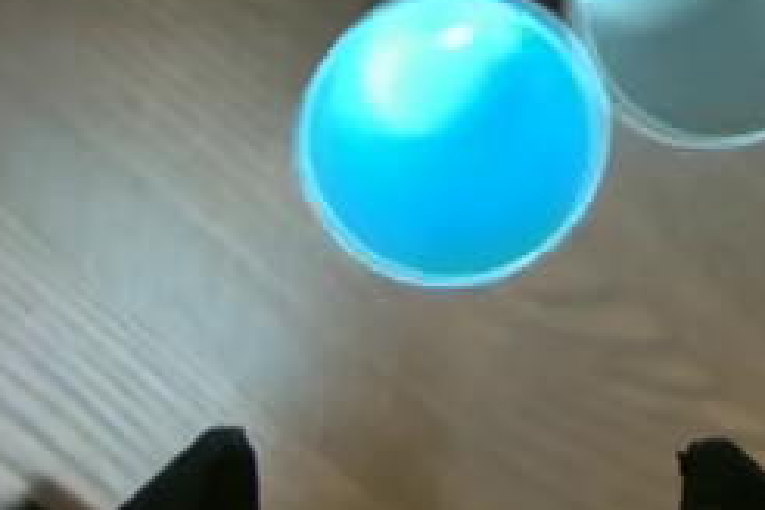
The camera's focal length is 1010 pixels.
Width across the blue bowl, please.
=> 3.0 inches
Find the depth of the blue bowl.
=> 10.5 inches
